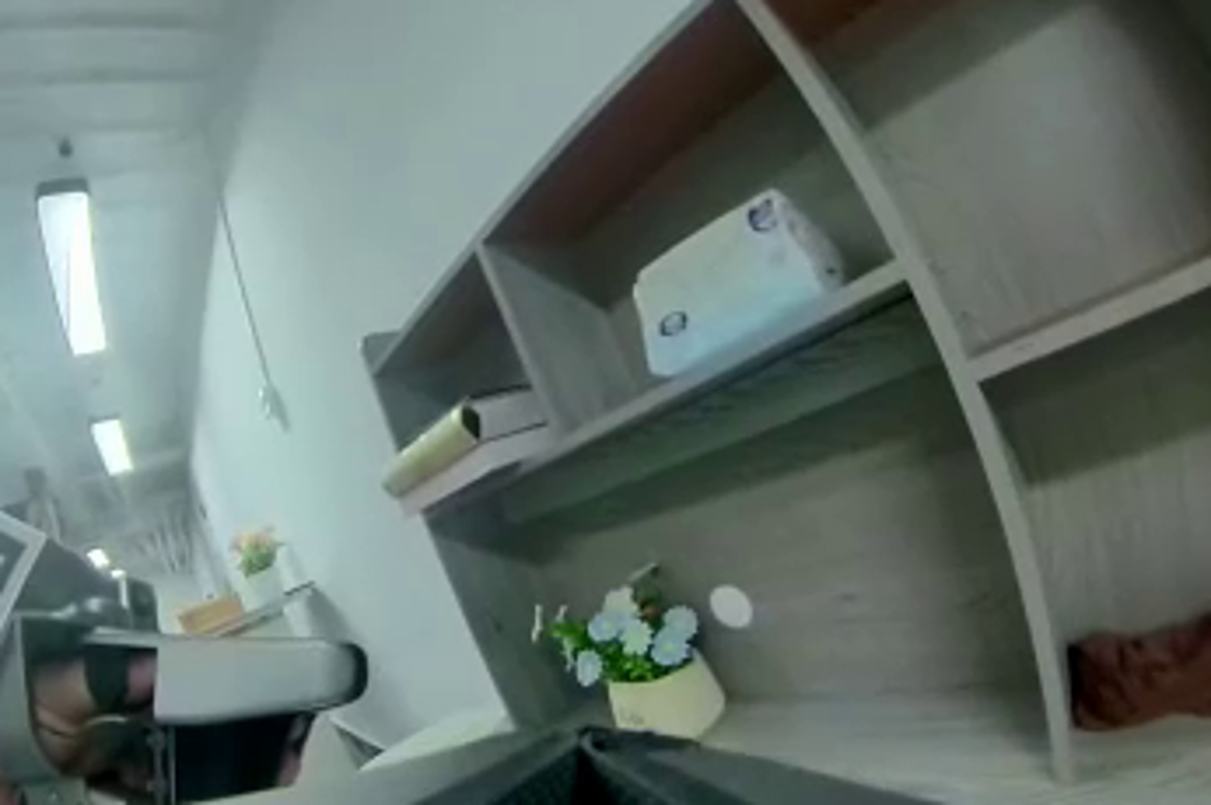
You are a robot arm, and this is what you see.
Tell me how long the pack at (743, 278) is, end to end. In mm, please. 138 millimeters
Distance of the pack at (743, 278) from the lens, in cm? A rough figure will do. 34 centimeters
